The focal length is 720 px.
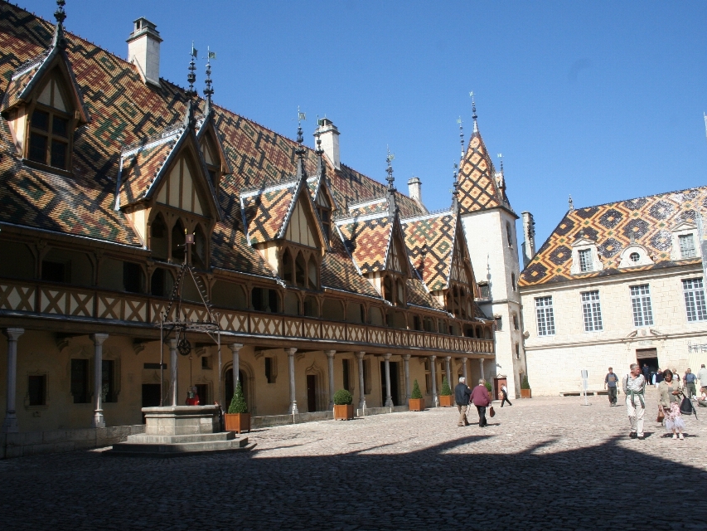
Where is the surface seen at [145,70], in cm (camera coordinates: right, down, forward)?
(-800, -748, 2736)

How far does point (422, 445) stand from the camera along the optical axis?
14.3m

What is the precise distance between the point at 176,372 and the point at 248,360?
4.47 metres

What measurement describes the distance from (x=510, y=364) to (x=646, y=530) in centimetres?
3839

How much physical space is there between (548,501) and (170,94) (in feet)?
81.8

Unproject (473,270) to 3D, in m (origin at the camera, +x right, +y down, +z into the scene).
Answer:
(7.45, 0.33, 44.50)

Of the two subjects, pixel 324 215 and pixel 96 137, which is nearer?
pixel 96 137

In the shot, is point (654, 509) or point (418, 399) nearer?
point (654, 509)

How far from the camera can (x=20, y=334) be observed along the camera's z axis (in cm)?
1566

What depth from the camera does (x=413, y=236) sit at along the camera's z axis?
40170 millimetres

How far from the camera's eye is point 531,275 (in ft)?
153

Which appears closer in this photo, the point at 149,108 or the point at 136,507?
the point at 136,507

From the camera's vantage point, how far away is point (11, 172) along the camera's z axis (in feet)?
57.2

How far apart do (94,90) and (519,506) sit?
69.4 feet

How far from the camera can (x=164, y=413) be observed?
47.8 feet

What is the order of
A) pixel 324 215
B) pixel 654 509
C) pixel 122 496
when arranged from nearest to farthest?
pixel 654 509
pixel 122 496
pixel 324 215

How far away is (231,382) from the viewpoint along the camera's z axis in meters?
24.4

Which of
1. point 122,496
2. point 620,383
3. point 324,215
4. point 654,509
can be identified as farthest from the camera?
point 620,383

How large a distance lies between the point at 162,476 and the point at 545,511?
609 centimetres

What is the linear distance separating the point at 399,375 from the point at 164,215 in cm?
1813

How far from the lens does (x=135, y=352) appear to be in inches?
783

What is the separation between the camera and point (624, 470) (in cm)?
969

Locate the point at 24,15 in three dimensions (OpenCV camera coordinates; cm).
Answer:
(-1075, -817, 2316)
